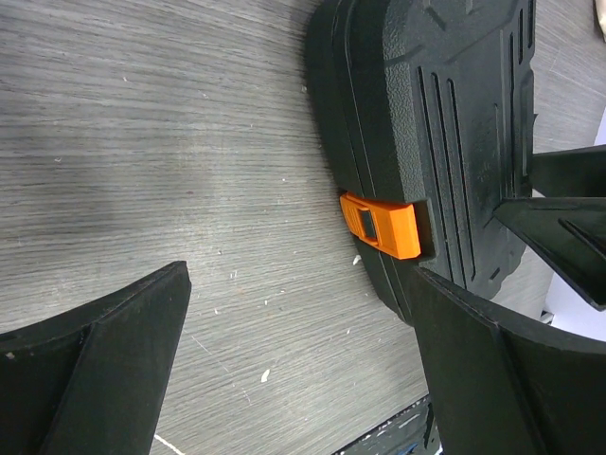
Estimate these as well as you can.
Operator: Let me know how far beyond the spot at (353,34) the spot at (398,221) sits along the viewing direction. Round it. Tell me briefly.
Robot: About 4 centimetres further away.
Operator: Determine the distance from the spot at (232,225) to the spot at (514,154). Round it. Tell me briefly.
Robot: Estimated: 20 centimetres.
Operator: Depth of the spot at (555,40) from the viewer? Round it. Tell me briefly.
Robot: 39 centimetres.
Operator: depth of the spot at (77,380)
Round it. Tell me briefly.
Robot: Maybe 8 centimetres.
